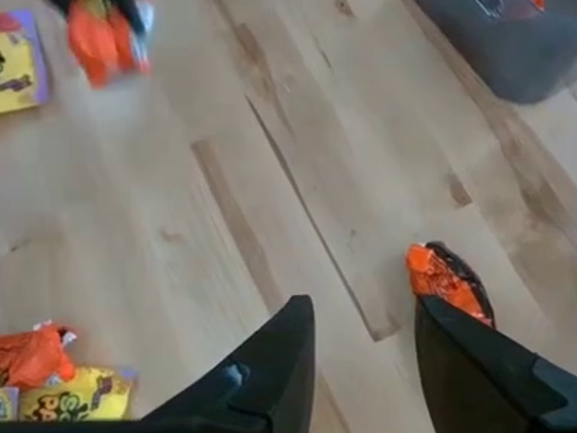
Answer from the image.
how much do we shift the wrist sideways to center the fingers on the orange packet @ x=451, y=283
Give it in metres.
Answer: right 0.052 m
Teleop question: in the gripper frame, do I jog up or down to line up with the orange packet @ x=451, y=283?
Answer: down
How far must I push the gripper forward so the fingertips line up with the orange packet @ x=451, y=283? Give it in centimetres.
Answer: approximately 13.1 cm
